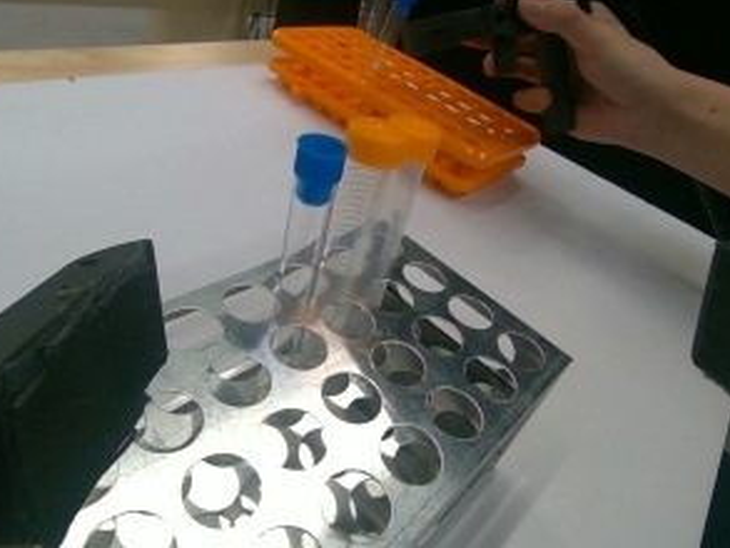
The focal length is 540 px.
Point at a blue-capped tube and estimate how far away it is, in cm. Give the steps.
Location: (322, 155)
Endpoints: (296, 319), (324, 134)
Span in pixels = √((324 − 296)² + (319 − 134)²) = 187 px
Actual span ≈ 6.2 cm
Distance = focal length × actual span / span in pixels = 540 × 6.2 / 187 = 17.9 cm
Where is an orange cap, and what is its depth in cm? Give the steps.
Location: (377, 140)
Endpoints: (347, 143), (404, 143)
Span in pixels = 404 − 347 = 57 px
Actual span ≈ 1.9 cm
Distance = focal length × actual span / span in pixels = 540 × 1.9 / 57 = 18.0 cm
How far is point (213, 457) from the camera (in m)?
0.14
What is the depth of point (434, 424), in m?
0.16
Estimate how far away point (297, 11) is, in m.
1.55
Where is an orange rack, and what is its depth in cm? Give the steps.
Location: (355, 78)
Endpoints: (273, 35), (510, 171)
Span in pixels = √((510 − 273)² + (171 − 35)²) = 273 px
Actual span ≈ 24.9 cm
Distance = focal length × actual span / span in pixels = 540 × 24.9 / 273 = 49.3 cm
